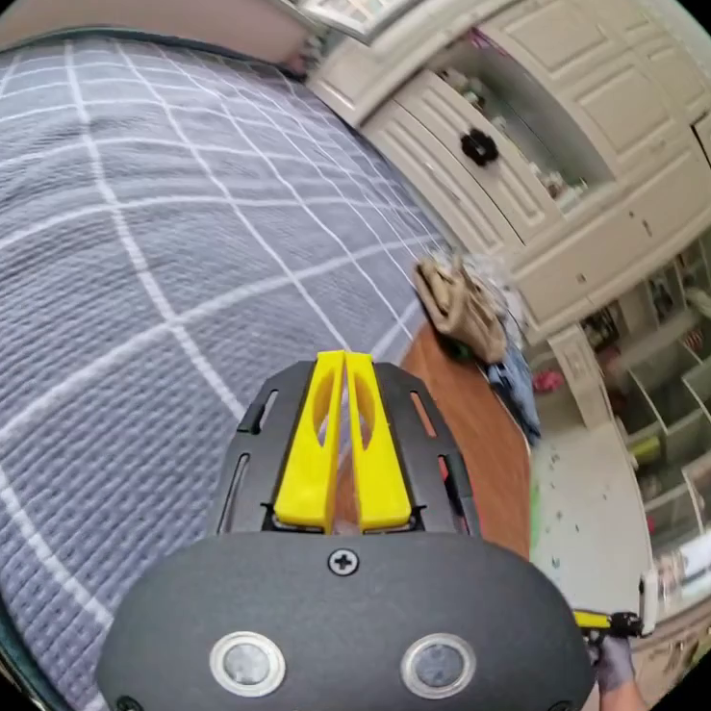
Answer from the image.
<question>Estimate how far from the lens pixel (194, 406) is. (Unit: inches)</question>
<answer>In camera coordinates, pixel (194, 406) has a depth of 13.0 in.</answer>
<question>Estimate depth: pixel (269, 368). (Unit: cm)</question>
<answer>The estimated depth of pixel (269, 368) from the camera is 45.5 cm.</answer>
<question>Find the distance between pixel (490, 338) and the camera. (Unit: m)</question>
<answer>From where the picture was taken, pixel (490, 338) is about 1.248 m away.</answer>
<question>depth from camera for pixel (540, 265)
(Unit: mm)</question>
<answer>Pixel (540, 265) has a depth from the camera of 1872 mm.</answer>
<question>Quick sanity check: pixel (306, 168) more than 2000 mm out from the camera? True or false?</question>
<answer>false</answer>
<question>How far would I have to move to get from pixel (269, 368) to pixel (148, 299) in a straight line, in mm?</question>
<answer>Pixel (148, 299) lies at a distance from pixel (269, 368) of about 235 mm.</answer>
